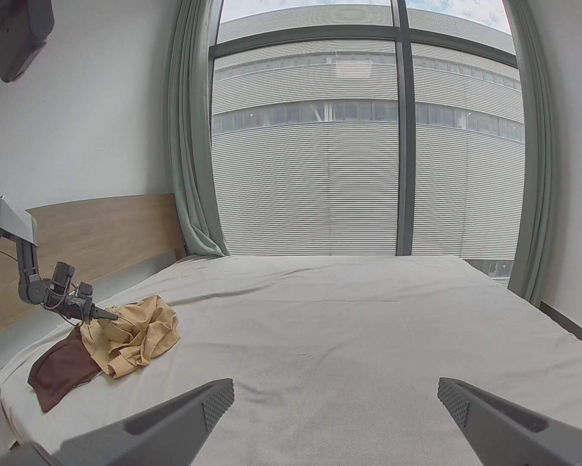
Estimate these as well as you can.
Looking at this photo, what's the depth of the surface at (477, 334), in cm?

42

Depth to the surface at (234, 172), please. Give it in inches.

64

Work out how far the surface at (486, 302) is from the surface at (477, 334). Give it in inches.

10

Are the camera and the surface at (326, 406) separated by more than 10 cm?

Yes

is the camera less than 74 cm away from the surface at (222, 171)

No

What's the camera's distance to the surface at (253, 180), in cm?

160

